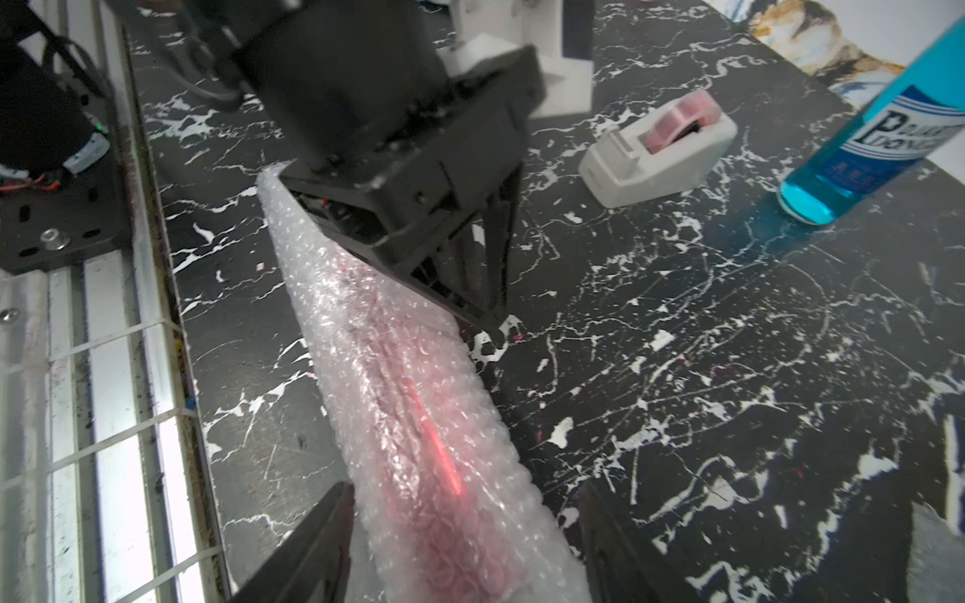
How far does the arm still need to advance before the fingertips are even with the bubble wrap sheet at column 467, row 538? 1.0 inches more.
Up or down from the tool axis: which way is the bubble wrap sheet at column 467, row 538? It's down.
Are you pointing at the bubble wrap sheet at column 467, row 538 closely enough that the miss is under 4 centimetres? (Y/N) N
